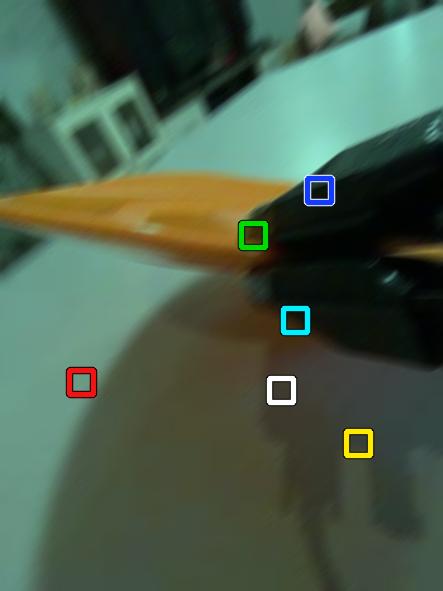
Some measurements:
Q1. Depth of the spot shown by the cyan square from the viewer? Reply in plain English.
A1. It's roughly 7.4 cm from the lens.

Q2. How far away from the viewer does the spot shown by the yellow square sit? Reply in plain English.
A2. Its depth is about 12.2 cm.

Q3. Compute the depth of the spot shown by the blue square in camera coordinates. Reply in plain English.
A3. Roughly 6.6 cm.

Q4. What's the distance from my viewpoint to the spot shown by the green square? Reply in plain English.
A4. Around 8.5 cm.

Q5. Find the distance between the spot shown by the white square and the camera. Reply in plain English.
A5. The spot shown by the white square sits about 15.5 cm away.

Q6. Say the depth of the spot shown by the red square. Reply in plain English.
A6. Roughly 22.2 cm.

